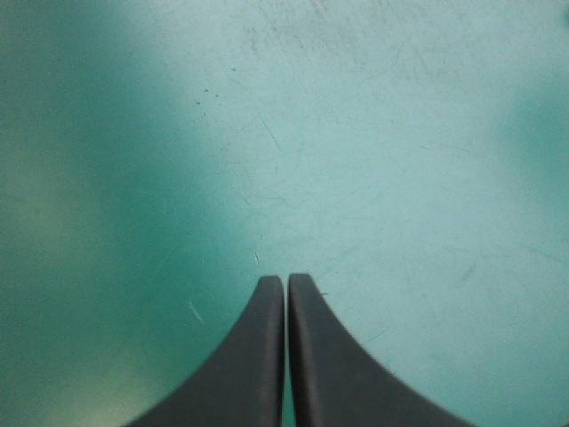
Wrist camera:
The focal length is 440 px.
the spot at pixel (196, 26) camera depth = 34.7 centimeters
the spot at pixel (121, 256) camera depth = 29.5 centimeters
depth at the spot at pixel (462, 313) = 27.6 centimeters
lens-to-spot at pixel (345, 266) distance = 28.8 centimeters
